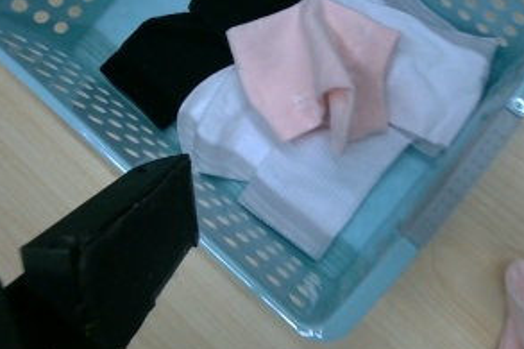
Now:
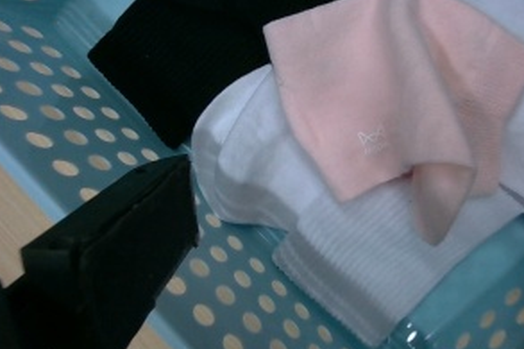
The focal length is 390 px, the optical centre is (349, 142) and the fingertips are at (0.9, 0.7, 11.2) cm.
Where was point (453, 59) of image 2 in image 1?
[346, 41]
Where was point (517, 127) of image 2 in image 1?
[393, 82]
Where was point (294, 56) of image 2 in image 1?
[247, 48]
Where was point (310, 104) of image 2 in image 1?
[259, 79]
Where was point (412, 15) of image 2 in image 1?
[319, 17]
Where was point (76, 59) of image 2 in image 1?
[90, 73]
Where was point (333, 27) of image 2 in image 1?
[272, 30]
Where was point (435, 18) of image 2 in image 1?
[334, 19]
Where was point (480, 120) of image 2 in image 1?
[366, 77]
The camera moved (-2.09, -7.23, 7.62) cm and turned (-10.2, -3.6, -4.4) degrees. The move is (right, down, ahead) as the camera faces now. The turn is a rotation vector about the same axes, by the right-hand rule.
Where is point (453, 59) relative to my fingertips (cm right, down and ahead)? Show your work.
Match in image 1: (346, 41)
Lens distortion: small
Corrected for the turn = (346, 41) rotated by (10.2, 3.6, 4.4) degrees = (382, -37)
Parallax in y = -37 - 59 = -96 px
Pixels from centre = -37 - 142 = -179 px
Depth = (focal length × move down - pixels from centre × move ahead) / parallax = (390 × (-7.23) - (-179) × 7.62) / (-96) = (-2819.7 - (-1363.98)) / (-96) = -1455.72 / (-96) = 15.2 cm
Right of the camera = (x - centre x) × depth / focal length = (453 - 349) × 15.2 / 390 = 4.1 cm
Down from the camera = (y - centre y) × depth / focal length = (59 - 142) × 15.2 / 390 = -3.2 cm
Offset = (right, down, depth) - fingertips = (4.1, -3.2, 15.2) - (0.9, 0.7, 11.2) = (3.2, -3.9, 4.0) cm
If I closed now, would that point be between the fingertips? no
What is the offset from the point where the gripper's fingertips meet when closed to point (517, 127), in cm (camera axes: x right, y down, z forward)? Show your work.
Match in image 1: (393, 82)
Lens distortion: small
Corrected for the turn = (393, 82) rotated by (10.2, 3.6, 4.4) degrees = (428, 12)
Parallax in y = 12 - 127 = -115 px
Pixels from centre = 12 - 142 = -130 px
Depth = (focal length × move down - pixels from centre × move ahead) / parallax = (390 × (-7.23) - (-130) × 7.62) / (-115) = (-2819.7 - (-990.6)) / (-115) = -1829.1 / (-115) = 15.9 cm
Right of the camera = (x - centre x) × depth / focal length = (517 - 349) × 15.9 / 390 = 6.8 cm
Down from the camera = (y - centre y) × depth / focal length = (127 - 142) × 15.9 / 390 = -0.6 cm
Offset = (right, down, depth) - fingertips = (6.8, -0.6, 15.9) - (0.9, 0.7, 11.2) = (5.9, -1.3, 4.7) cm
If I closed now, would that point be between the fingertips? no
